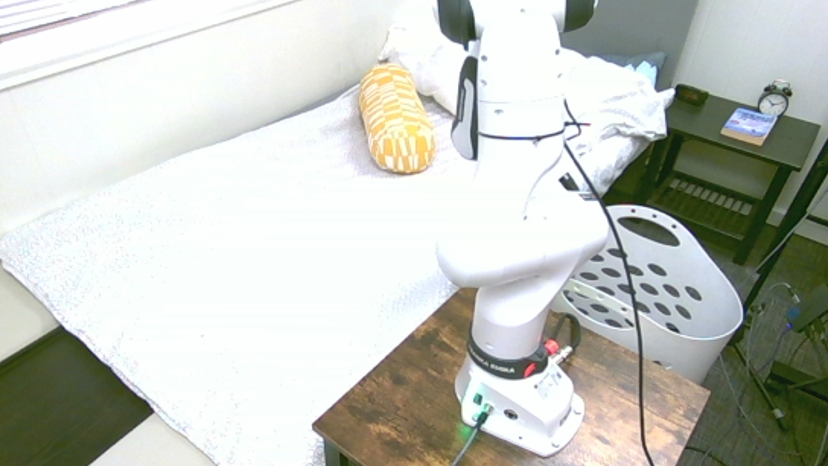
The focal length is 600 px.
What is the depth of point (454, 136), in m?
1.157
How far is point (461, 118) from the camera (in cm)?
109.7
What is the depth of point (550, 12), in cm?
76.2
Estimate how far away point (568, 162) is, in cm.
127.2
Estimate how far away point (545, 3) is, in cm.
75.4
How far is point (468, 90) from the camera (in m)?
1.028
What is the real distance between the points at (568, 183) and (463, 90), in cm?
36.8
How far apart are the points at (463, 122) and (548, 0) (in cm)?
36.6
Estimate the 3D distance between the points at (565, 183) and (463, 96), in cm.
35.2
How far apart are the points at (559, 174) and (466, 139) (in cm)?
25.6
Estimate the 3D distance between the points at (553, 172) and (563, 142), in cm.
7.0
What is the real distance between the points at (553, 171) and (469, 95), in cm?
32.3
